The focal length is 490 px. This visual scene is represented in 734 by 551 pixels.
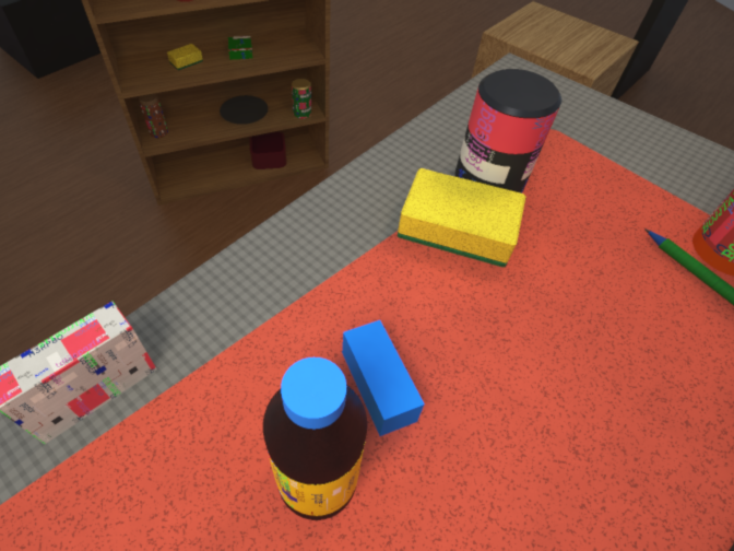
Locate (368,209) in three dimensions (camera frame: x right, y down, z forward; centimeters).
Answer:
(0.1, -6.7, 50.5)

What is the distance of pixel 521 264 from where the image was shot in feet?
1.555

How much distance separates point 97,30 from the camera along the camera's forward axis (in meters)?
1.265

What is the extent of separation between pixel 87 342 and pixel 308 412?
0.626 ft

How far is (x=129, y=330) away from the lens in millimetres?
331

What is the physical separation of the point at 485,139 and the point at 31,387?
41.1 centimetres

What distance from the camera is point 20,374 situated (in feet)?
0.994

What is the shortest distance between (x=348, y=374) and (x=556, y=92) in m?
0.309

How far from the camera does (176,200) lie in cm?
178.9

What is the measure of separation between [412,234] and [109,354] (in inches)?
10.94

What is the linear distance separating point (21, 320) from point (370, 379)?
152.3cm

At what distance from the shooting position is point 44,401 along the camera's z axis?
314 mm

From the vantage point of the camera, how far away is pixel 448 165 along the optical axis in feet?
1.818

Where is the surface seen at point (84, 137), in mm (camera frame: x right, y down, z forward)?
(-1167, -572, 1977)

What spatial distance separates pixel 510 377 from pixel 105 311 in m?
0.309

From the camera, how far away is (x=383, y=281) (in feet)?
1.477

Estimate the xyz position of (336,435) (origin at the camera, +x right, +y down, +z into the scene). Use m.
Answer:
(-0.015, 0.077, 0.238)

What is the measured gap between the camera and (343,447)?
0.799 ft

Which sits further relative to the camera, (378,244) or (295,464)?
(378,244)
